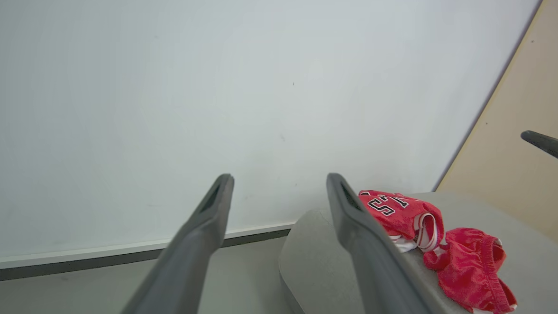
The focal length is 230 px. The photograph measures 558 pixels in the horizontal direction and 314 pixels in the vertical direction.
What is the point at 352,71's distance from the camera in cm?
74.3

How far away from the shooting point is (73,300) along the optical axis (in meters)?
0.492

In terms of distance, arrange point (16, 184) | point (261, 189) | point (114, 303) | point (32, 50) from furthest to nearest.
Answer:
point (261, 189) > point (114, 303) > point (16, 184) > point (32, 50)

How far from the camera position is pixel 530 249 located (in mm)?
592

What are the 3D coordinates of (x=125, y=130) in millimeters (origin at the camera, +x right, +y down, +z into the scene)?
(-331, -57, 489)

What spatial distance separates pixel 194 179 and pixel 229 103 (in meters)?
0.228

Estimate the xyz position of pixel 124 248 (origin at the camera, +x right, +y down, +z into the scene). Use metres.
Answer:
(-0.413, 0.247, 0.594)

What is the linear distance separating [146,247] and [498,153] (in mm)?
1684

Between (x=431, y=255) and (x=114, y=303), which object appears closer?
(x=431, y=255)

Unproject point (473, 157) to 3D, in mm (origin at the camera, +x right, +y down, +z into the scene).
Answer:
(1121, 4, 1317)

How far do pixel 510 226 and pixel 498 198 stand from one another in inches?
26.15

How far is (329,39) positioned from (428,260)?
1.933 feet

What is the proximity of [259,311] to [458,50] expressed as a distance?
1269 millimetres

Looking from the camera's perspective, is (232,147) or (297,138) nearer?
(232,147)

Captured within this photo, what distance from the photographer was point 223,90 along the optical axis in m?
0.564

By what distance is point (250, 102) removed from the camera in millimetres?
614

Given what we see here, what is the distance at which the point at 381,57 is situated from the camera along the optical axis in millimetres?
779

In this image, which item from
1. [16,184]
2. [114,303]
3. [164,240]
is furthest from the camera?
[164,240]

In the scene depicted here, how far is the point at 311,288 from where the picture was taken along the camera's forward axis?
20.99 inches

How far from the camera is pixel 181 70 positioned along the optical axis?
19.57 inches

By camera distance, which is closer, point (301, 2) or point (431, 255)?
point (431, 255)

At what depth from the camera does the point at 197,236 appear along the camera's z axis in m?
0.073

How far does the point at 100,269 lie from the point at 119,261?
0.151ft
